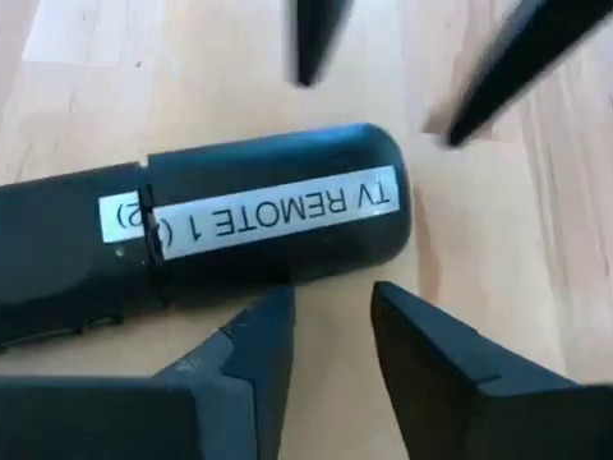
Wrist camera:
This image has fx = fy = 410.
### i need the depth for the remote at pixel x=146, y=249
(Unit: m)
0.093 metres

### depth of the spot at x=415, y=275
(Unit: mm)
127 millimetres

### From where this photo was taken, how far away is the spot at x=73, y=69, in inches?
5.3 inches

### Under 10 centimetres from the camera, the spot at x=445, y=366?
yes

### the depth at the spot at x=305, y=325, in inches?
4.6 inches

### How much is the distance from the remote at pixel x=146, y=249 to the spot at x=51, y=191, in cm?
2.7 centimetres

